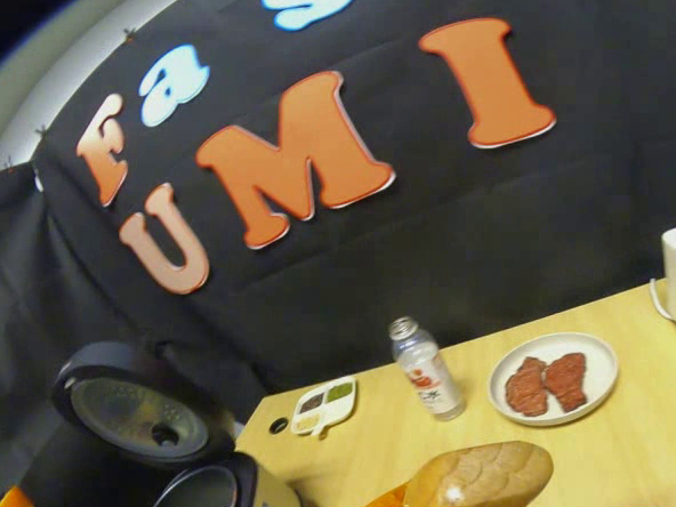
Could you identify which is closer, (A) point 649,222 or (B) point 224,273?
(A) point 649,222

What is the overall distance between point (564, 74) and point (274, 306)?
2.660ft

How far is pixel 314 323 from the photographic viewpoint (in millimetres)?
833

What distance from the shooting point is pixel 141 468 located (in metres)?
0.454

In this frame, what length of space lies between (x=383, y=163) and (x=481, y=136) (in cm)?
18.3

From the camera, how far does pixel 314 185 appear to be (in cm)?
71.3

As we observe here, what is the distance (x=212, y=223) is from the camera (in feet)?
2.686

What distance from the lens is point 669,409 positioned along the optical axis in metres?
0.263

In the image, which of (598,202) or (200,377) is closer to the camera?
(598,202)

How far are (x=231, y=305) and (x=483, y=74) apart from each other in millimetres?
786

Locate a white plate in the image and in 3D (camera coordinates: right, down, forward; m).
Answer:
[601,360], at (0.374, 0.164, 0.408)

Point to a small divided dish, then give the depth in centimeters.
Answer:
(323, 405), 70.4 centimeters

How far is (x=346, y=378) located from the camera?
769mm

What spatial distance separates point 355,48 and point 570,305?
0.712 metres

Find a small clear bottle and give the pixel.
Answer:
(426, 369)

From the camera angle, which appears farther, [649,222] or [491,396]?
[649,222]

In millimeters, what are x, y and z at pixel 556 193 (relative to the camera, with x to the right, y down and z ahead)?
(375, -138, 567)

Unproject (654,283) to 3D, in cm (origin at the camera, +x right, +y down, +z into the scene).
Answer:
(59.0, 3.5, 50.7)

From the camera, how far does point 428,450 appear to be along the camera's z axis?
44.6cm

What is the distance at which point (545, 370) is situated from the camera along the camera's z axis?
0.461 m
